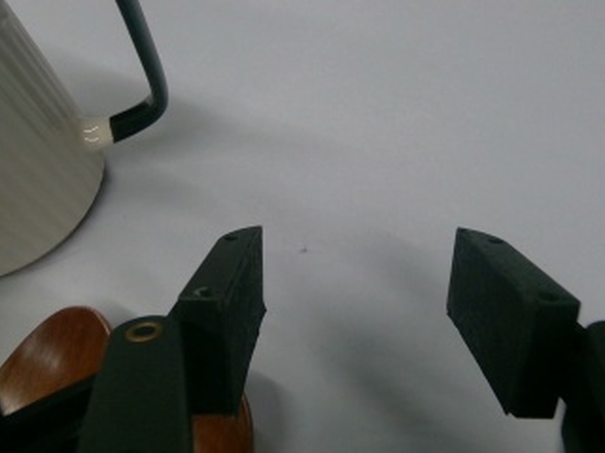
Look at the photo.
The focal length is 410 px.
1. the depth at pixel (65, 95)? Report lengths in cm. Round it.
From the viewpoint of this photo, pixel (65, 95) is 15 centimetres away.
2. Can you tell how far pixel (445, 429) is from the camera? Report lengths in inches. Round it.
The camera is separated from pixel (445, 429) by 5 inches.
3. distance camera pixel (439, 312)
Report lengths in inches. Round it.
From the viewpoint of this photo, pixel (439, 312) is 5 inches away.
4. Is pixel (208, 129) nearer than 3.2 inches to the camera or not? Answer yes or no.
no
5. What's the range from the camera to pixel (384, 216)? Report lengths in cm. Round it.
Pixel (384, 216) is at a depth of 16 centimetres.
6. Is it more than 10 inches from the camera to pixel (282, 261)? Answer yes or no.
no
